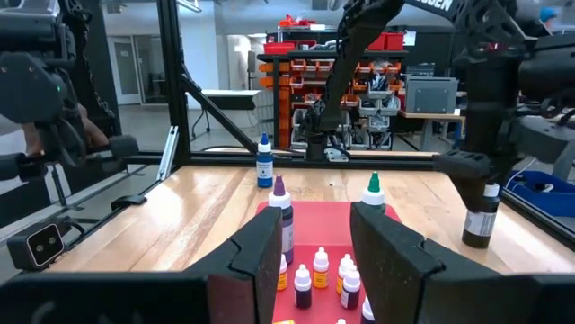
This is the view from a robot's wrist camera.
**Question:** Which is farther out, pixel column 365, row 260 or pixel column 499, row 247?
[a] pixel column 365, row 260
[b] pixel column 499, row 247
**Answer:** b

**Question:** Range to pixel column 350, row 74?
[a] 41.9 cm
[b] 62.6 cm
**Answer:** b

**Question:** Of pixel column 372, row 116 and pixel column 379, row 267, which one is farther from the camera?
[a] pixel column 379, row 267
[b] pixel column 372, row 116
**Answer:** b

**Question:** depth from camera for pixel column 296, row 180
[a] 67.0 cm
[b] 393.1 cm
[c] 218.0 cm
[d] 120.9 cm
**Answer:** a

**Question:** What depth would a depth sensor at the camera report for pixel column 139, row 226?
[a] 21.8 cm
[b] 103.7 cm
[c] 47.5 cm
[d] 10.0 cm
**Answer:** c

